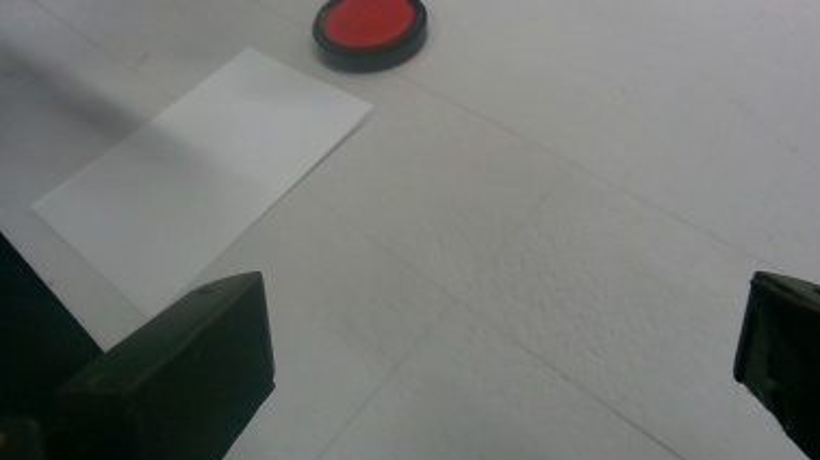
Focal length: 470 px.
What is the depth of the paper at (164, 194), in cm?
24.9
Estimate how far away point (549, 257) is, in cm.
20.7
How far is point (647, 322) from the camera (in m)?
0.189
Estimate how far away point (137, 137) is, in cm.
25.9
